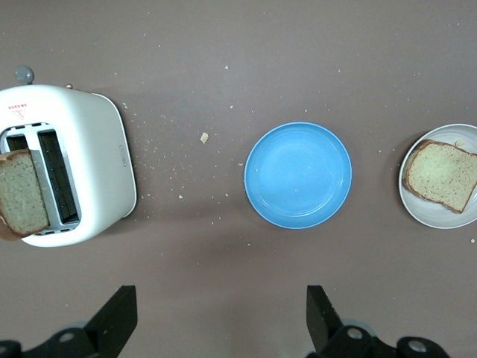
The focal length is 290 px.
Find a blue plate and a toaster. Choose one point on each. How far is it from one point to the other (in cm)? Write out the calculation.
Blue plate: pixel (299, 164), depth: about 54.6 cm
Toaster: pixel (70, 128), depth: about 37.9 cm
Gap in the image plane: about 33.7 cm
Depth gap = 54.6 - 37.9 = 16.7 cm
Distance = sqrt(gap in the image plane^2 + depth gap^2) = sqrt(33.7^2 + 16.7^2) = 37.6 cm
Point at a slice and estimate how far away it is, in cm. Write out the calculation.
Location: (440, 171)
Edges: (429, 200), (453, 145)
Size in pixels = sqrt((453 - 429)^2 + (200 - 145)^2) = 60 px
Actual size: about 10.8 cm
Distance = focal length * actual size / size in pixels = 290 * 10.8 / 60 = 52.2 cm
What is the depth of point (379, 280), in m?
0.595
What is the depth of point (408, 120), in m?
0.541
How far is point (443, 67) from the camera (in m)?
0.526
